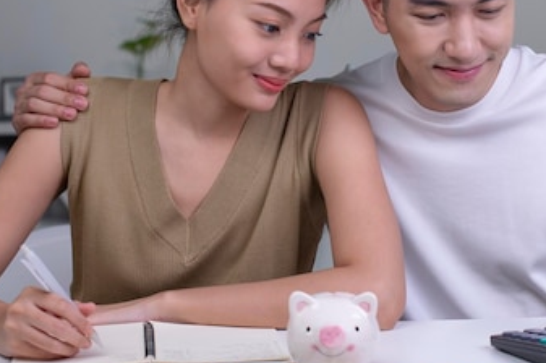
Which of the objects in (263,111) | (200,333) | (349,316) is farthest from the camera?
(263,111)

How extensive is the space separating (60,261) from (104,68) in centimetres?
292

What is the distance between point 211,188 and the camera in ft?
6.17

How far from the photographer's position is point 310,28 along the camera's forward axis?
1784 millimetres

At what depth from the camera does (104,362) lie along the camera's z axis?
144 cm

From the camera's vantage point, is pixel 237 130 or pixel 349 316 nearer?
pixel 349 316

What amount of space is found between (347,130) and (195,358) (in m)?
0.54

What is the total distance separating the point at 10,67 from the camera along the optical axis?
505 centimetres

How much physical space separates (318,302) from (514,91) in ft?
2.45

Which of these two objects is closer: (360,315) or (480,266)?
(360,315)

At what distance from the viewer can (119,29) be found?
502 centimetres

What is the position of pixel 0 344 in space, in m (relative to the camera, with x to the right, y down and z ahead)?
(-0.30, 0.18, 1.52)

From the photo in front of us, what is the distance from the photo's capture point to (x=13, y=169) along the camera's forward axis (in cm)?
188

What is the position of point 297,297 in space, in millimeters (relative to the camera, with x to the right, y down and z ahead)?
(24, 116, 1343)

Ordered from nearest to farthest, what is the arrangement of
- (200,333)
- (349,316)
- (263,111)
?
(349,316) < (200,333) < (263,111)

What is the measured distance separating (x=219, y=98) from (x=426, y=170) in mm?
328

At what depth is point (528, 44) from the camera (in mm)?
5002

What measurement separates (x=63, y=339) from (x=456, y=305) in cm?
74

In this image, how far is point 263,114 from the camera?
1.93 m

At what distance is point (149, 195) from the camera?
188 centimetres

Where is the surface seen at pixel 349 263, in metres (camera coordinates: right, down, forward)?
(0.10, 0.11, 1.73)

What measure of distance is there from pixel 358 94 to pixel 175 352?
2.34ft

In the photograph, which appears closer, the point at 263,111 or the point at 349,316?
the point at 349,316
